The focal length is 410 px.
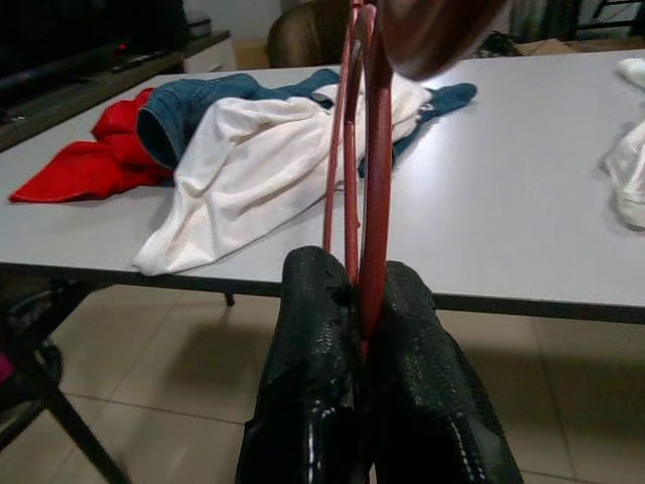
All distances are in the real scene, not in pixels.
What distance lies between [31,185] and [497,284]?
484mm

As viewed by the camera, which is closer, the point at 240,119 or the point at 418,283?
the point at 418,283

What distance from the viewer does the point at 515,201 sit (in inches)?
14.35

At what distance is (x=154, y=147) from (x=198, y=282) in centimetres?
15.9

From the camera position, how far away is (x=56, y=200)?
1.411 feet

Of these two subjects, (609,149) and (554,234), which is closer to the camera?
(554,234)

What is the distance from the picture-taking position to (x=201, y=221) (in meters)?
0.345

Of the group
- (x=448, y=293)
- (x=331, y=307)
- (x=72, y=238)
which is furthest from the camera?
(x=72, y=238)

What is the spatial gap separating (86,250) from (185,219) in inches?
3.70

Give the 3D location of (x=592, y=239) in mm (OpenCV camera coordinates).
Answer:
(209, 0, 313)

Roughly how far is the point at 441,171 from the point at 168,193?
0.285m

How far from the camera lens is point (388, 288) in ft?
0.250

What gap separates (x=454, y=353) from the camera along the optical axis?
64 mm

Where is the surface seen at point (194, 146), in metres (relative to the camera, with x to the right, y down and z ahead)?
(-0.118, -0.086, 0.380)

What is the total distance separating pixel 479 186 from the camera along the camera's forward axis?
393 mm

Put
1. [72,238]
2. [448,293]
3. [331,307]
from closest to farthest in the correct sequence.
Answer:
[331,307] → [448,293] → [72,238]

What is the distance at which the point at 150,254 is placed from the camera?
311 mm

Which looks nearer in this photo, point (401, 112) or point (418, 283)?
point (418, 283)

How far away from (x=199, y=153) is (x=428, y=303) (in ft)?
1.125

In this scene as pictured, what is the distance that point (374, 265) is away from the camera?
0.236ft

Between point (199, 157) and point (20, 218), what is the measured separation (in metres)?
0.201

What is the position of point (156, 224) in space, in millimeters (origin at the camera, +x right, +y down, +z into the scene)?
(-151, -14, 377)

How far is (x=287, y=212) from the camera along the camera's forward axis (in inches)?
14.16
